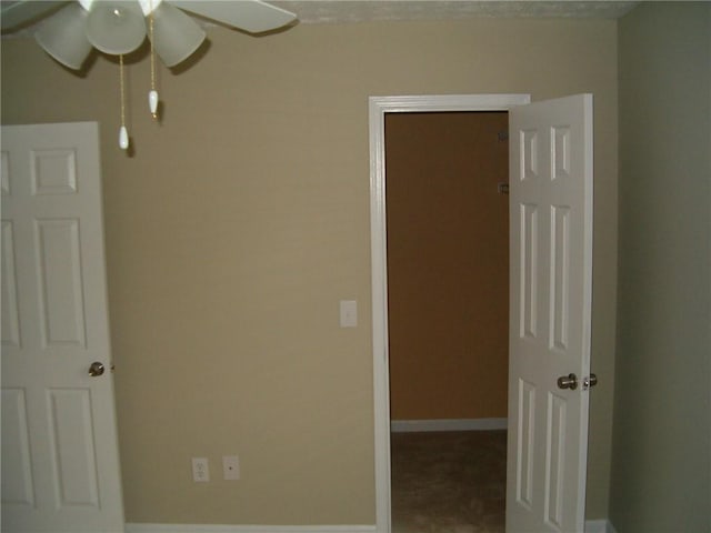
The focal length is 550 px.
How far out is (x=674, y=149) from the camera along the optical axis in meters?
2.04

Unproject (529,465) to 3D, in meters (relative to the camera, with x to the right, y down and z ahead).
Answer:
(0.79, 0.91, 2.49)

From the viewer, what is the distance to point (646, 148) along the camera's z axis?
2.27 metres

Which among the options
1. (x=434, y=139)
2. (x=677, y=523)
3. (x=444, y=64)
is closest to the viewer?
(x=677, y=523)

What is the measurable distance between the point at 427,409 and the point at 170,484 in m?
1.92

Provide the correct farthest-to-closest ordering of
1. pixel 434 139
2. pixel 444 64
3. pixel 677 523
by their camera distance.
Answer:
pixel 434 139
pixel 444 64
pixel 677 523

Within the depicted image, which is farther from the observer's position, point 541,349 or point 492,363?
point 492,363

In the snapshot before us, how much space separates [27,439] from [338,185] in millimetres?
1947

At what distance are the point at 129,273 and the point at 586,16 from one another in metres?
2.43

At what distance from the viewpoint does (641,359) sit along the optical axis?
2.33 metres

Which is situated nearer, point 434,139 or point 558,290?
point 558,290

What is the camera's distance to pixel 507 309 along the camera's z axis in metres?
3.90

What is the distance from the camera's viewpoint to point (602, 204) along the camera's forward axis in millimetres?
2555

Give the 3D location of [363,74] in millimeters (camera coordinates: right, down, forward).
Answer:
(38, -885, 2521)

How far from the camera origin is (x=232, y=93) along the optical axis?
255 centimetres

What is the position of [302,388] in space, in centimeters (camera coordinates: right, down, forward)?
(-26, 60, 268)

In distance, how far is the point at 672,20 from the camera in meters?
2.03

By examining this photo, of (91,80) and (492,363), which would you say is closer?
(91,80)

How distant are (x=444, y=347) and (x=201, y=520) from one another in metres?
1.98

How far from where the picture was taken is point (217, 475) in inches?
107

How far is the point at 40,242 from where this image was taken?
255 centimetres

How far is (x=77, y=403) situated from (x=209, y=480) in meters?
0.74

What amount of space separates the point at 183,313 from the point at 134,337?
0.28 meters
